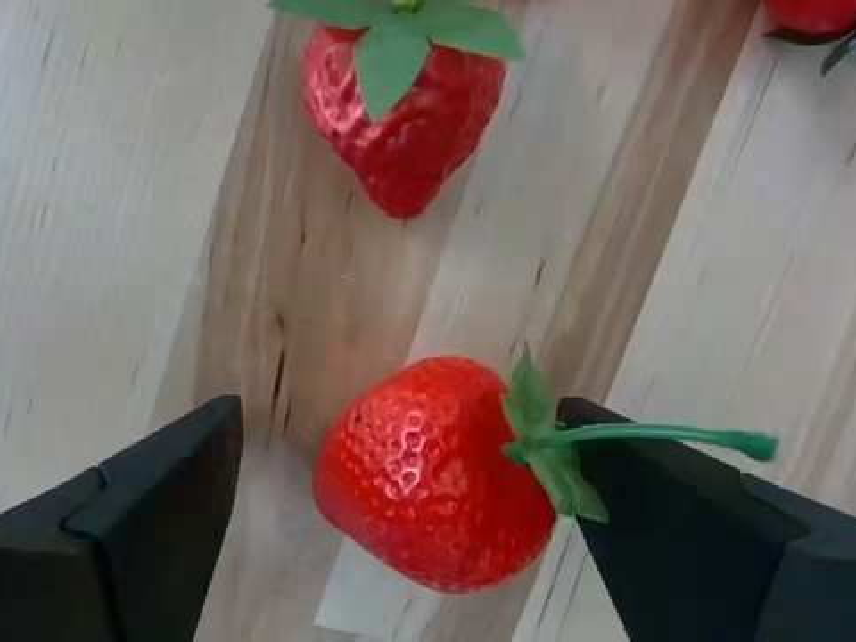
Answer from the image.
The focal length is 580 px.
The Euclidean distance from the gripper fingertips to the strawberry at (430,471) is 2.3 cm.
